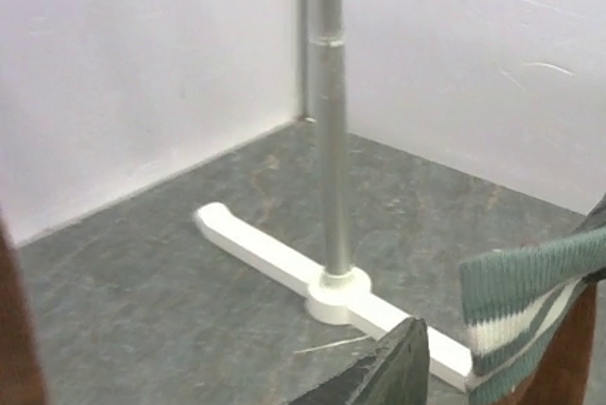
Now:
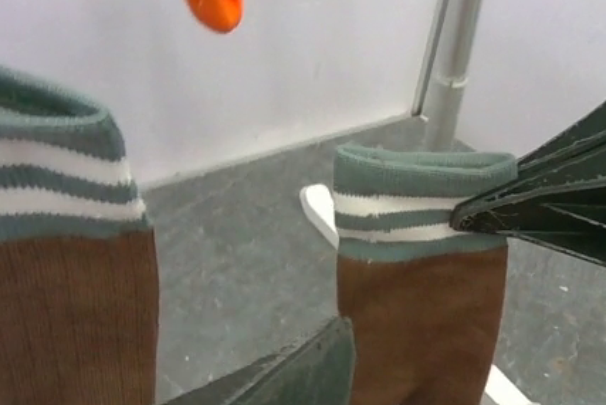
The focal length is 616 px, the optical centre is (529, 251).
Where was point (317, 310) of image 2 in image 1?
[244, 329]
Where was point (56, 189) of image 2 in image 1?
out of view
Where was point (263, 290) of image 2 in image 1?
[177, 324]
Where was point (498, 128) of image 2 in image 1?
[392, 113]
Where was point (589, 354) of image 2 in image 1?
hidden
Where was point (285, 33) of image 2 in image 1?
[135, 52]
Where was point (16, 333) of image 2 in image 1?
out of view
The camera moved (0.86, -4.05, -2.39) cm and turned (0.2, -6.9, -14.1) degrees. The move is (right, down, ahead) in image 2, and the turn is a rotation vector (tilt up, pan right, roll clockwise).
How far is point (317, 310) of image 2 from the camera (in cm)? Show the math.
In image 1: (244, 329)
Lens distortion: small
Without the rotation = (244, 329) rotated by (-0.2, 6.9, 14.1) degrees = (319, 268)
Disparity in y = 268 - 310 = -42 px
Pixels from centre = 268 - 251 = 17 px
Depth = (focal length × move down - pixels from centre × move ahead) / disparity = (616 × (-4.05) - 17 × (-2.39)) / (-42) = (-2494.8 - (-40.63)) / (-42) = -2454.17 / (-42) = 58.4 cm
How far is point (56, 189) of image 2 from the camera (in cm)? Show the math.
In image 1: out of view, so can't triangulate
Estimated depth ≈ 15.2 cm
